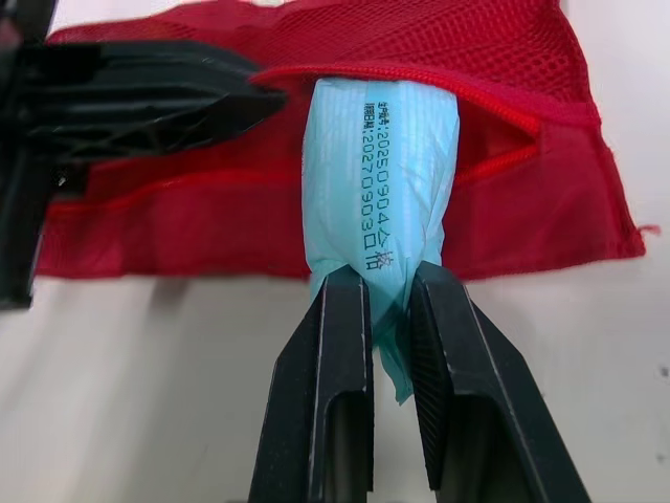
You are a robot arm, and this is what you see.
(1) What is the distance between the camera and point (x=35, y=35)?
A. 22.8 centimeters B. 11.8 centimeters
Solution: B. 11.8 centimeters
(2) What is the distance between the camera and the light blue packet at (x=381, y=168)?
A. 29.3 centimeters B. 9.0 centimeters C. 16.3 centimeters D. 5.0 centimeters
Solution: B. 9.0 centimeters
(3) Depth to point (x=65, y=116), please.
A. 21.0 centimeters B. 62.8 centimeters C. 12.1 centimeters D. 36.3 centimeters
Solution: C. 12.1 centimeters
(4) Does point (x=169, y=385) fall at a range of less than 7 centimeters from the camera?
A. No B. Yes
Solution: A. No
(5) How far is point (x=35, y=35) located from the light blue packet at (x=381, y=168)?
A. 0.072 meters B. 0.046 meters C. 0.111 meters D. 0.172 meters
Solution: C. 0.111 meters
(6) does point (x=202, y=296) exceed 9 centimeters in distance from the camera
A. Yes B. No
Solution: A. Yes
